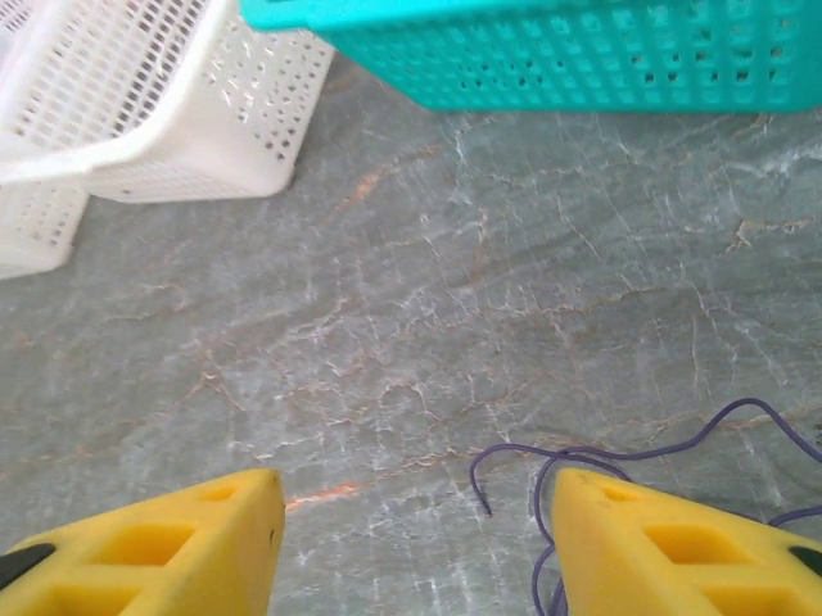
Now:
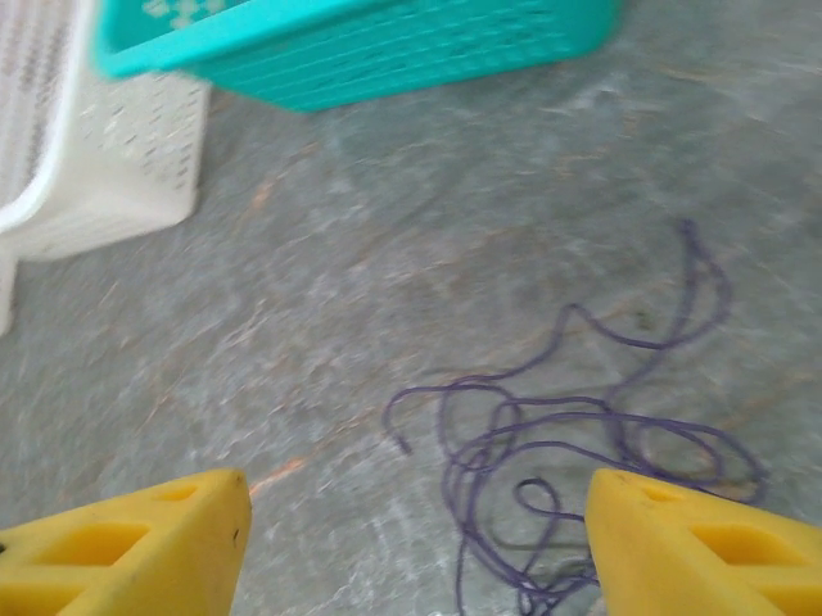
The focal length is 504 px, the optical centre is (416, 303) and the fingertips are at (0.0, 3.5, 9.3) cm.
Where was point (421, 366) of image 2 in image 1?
[522, 419]
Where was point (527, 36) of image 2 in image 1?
[741, 76]
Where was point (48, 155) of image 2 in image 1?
[169, 95]
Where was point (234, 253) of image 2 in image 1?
[323, 241]
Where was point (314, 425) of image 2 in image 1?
[378, 451]
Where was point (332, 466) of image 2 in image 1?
[391, 503]
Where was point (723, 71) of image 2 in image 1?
out of view
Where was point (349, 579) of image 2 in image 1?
out of view
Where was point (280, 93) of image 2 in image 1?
[416, 83]
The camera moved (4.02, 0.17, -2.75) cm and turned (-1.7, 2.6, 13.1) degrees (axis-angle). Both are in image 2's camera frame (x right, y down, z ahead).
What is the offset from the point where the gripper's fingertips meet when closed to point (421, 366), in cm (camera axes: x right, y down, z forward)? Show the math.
Match in image 1: (522, 419)
Lens distortion: small
Without the rotation = (522, 419) rotated by (1.7, -2.6, -13.1) degrees = (519, 378)
Disparity in x = 519 - 421 = 98 px
Pixels from centre = 519 - 416 = 103 px
Depth = (focal length * move right - pixels from centre * move ahead) / disparity = (504 * 4.02 - 103 * (-2.75)) / 98 = (2026.08 - (-283.25)) / 98 = 2309.33 / 98 = 23.6 cm
Right of the camera = (x - centre x) * depth / focal length = (421 - 416) * 23.6 / 504 = 0.2 cm
Down from the camera = (y - centre y) * depth / focal length = (366 - 303) * 23.6 / 504 = 3.0 cm
From the fingertips = (right, down, depth) - fingertips = (0.2, 3.0, 23.6) - (0.0, 3.5, 9.3) = (0.2, -0.5, 14.3) cm
Is that point where the fingertips would close? no
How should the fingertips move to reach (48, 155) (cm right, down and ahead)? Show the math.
Match in image 1: (169, 95)
Lens distortion: small
Without the rotation = (169, 95) rotated by (1.7, -2.6, -13.1) degrees = (93, 138)
Disparity in x = 93 - 48 = 45 px
Pixels from centre = 93 - 416 = -323 px
Depth = (focal length * move right - pixels from centre * move ahead) / disparity = (504 * 4.02 - (-323) * (-2.75)) / 45 = (2026.08 - 888.25) / 45 = 1137.83 / 45 = 25.3 cm
Right of the camera: about -18.7 cm
Down from the camera: about -7.5 cm
From the fingertips = (right, down, depth) - fingertips = (-18.7, -7.5, 25.3) - (0.0, 3.5, 9.3) = (-18.7, -11.0, 16.0) cm
Is that point where the fingertips would close? no
